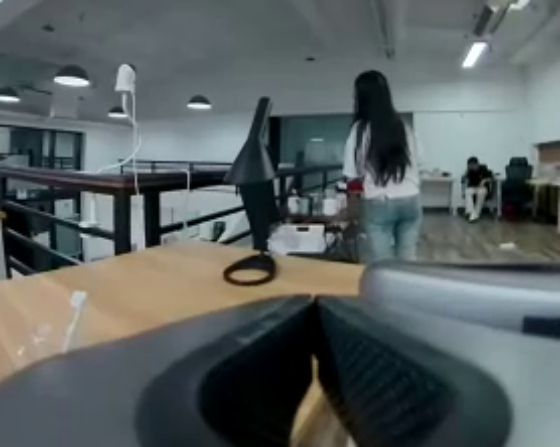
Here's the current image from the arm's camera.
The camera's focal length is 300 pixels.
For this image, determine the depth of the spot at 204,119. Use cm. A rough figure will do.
The distance between the lens and the spot at 204,119 is 567cm.

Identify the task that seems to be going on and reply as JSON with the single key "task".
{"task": "handling small items on a wooden table with a gripper"}

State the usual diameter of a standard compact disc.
12 cm

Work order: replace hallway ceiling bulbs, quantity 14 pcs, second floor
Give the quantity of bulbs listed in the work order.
14 pcs

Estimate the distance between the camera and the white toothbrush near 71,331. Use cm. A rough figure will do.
By my estimate, the white toothbrush near 71,331 is 37cm from the camera.

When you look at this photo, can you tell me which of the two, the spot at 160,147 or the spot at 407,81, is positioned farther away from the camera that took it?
Ranking the spot at 160,147 and the spot at 407,81 by depth, the farther comes out as the spot at 160,147.

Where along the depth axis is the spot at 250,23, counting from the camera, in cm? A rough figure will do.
The range from the camera to the spot at 250,23 is 408cm.

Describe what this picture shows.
A gripper's-eye view over a wooden table in an office-like room with black railings, where a long-haired person stands facing away and another person sits in the background.

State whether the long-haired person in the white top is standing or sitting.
standing

